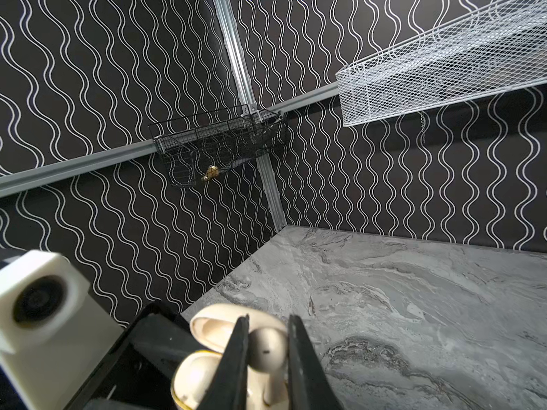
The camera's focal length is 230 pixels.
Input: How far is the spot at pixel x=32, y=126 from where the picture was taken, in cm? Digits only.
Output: 41.9
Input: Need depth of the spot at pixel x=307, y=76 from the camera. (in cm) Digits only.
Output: 65.7
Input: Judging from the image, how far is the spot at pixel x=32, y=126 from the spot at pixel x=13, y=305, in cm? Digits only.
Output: 51.2
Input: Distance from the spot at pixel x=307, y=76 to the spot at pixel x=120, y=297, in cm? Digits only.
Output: 73.1
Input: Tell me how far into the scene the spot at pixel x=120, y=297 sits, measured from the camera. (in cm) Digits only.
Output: 53.8
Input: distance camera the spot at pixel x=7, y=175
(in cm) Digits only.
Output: 38.4
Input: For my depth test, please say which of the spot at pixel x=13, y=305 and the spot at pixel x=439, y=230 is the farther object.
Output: spot at pixel x=439, y=230
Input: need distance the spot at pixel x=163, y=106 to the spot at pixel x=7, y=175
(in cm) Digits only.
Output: 33.9
